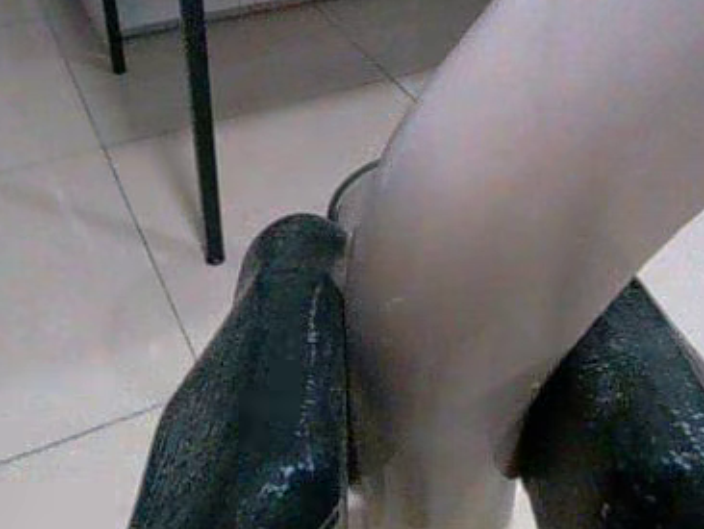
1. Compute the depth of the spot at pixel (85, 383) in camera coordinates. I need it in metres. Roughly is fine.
0.87 metres
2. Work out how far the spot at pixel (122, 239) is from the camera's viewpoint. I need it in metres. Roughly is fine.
1.02 metres
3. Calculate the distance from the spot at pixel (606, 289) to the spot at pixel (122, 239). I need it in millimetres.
1009 millimetres
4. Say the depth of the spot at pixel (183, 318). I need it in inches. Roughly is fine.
37 inches
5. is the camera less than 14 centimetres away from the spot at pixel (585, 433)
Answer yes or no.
yes
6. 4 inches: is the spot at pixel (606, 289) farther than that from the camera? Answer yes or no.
no
